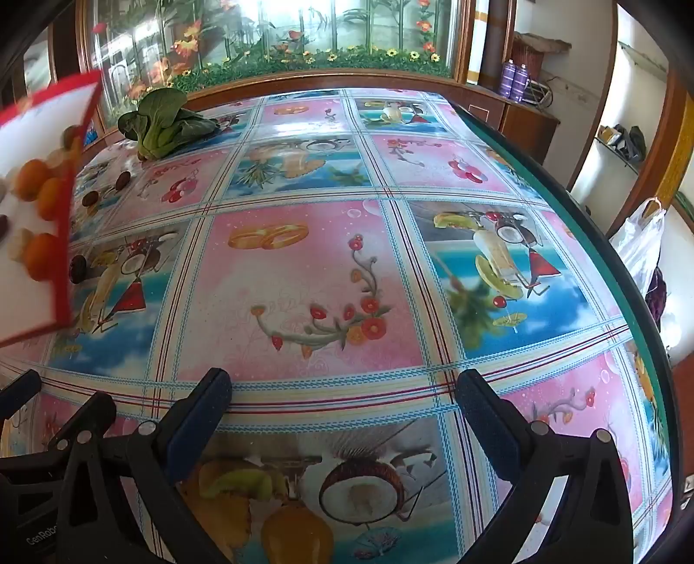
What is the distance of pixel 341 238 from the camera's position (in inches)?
6.57

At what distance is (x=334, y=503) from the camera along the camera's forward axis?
0.267ft

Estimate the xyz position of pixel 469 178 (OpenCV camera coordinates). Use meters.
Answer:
(0.123, -0.113, 0.225)

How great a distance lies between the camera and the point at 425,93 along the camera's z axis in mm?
380

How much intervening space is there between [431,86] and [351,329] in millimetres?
1269

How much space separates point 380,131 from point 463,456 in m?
0.338

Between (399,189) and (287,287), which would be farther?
(399,189)

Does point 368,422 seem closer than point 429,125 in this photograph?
Yes

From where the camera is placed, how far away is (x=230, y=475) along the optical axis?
8.6 centimetres

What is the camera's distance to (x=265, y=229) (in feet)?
0.564

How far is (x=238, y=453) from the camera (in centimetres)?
9.2

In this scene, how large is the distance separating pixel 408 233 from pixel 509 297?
0.255 ft

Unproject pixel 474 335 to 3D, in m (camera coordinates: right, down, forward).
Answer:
(0.068, 0.022, 0.126)

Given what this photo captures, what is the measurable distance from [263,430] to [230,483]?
0.030m

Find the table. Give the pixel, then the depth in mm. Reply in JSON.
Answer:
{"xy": [303, 269], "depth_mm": 152}

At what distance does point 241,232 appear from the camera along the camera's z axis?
0.170 meters

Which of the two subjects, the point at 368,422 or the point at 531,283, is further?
the point at 531,283

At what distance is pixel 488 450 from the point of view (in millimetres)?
71
